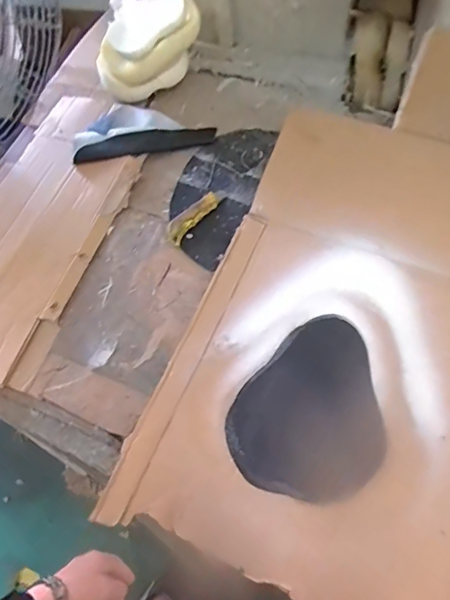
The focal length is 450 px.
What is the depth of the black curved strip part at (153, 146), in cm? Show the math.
Edge pixels: (75, 152), (215, 133)
Actual size ≈ 28.5 cm
Size in pixels = √((215 - 75)² + (152 - 133)²) = 141 px
Depth = focal length · actual size / size in pixels = 450 · 28.5 / 141 = 91.0 cm
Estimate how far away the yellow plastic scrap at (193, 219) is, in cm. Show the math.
Edge pixels: (214, 193), (169, 240)
Actual size ≈ 12.1 cm
Size in pixels = √((214 - 169)² + (240 - 193)²) = 65 px
Depth = focal length · actual size / size in pixels = 450 · 12.1 / 65 = 83.8 cm
